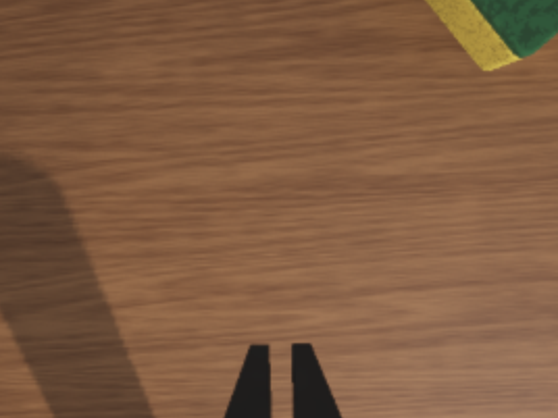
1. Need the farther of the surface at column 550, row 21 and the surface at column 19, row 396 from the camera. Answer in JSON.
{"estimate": "surface at column 19, row 396"}
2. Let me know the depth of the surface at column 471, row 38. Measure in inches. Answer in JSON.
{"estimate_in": 7.7}
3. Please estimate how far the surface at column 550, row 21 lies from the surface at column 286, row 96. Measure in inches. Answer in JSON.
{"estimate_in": 3.1}
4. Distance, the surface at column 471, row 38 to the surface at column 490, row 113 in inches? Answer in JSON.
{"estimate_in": 1.1}
